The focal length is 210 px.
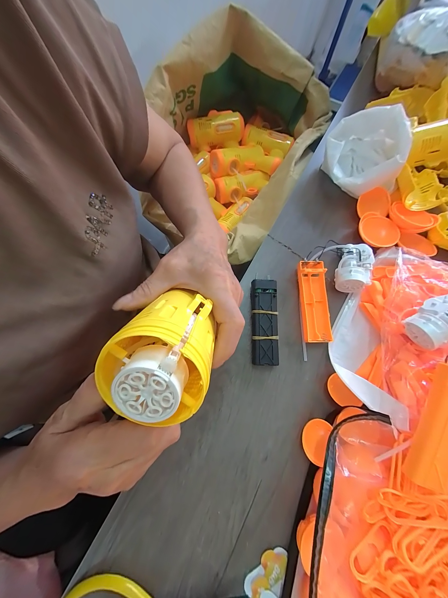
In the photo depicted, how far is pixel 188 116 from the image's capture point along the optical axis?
0.506 m

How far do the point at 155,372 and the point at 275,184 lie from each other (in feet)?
1.331

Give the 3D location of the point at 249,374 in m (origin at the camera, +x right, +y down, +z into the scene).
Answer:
(0.033, 0.096, 0.264)

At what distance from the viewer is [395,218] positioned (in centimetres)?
30.9

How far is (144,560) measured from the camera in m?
0.211

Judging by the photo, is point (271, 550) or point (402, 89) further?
point (402, 89)

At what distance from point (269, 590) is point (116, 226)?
388 mm

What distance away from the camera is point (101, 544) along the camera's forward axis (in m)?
0.213

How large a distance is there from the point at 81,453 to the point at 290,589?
0.853ft

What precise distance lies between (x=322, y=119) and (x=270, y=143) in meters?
0.130

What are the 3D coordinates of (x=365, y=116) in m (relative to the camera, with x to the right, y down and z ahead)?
(0.214, -0.274, 0.311)

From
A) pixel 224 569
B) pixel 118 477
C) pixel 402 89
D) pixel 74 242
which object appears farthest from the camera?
pixel 402 89

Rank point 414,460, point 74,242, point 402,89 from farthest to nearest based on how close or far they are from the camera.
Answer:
point 402,89 > point 414,460 > point 74,242

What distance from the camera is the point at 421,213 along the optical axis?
0.315 metres

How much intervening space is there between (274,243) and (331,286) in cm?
10.5

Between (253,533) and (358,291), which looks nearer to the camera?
(253,533)

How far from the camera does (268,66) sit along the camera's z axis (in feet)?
1.415

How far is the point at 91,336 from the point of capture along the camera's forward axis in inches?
7.70

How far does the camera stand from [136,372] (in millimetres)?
102

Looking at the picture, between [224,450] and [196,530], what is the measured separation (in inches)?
3.16

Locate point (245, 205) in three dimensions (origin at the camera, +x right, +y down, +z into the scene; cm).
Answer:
(5.2, -22.7, 49.8)

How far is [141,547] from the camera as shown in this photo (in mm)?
214

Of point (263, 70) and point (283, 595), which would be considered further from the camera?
point (263, 70)
